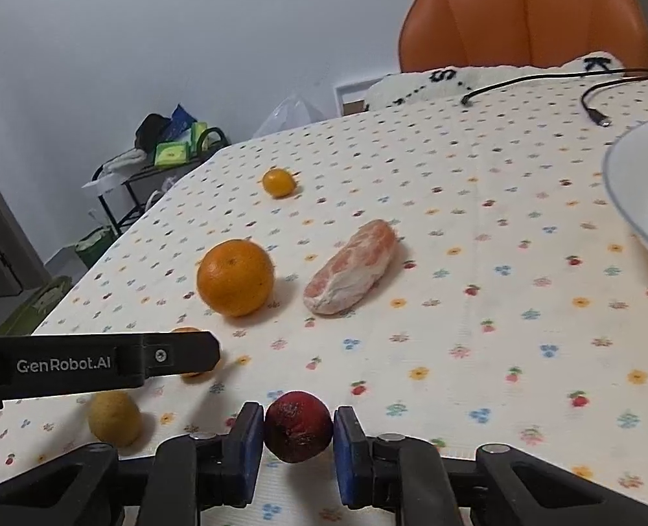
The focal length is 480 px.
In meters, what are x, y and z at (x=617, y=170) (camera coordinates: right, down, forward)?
(0.146, -0.048, 0.207)

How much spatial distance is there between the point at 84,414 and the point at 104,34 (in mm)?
2064

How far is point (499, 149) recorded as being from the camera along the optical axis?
35.2 centimetres

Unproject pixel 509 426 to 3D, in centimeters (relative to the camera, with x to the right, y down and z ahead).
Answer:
(6.6, 5.7, 15.5)

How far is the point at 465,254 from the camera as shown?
250 mm

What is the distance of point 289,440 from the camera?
128 millimetres

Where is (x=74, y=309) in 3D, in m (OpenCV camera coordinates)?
(-0.196, 0.034, 0.345)

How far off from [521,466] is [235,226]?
1.039 feet

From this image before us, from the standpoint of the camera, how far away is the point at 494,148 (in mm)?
356

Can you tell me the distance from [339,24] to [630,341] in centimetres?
168.3

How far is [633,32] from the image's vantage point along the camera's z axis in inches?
22.80

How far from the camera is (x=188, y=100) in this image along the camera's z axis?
190.1 cm

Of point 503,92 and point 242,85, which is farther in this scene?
point 242,85

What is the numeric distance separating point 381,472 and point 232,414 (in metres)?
0.124

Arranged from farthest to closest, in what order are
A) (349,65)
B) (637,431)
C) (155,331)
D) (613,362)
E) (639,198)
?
(349,65), (155,331), (639,198), (613,362), (637,431)

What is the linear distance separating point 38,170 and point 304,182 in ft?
8.162

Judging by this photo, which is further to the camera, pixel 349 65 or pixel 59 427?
pixel 349 65

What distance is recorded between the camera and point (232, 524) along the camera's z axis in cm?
15.4

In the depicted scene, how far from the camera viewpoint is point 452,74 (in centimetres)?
77.3

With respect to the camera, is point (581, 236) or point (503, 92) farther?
point (503, 92)

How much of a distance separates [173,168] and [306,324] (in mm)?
1761

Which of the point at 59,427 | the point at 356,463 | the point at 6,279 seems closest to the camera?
the point at 356,463

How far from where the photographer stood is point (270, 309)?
0.860 ft
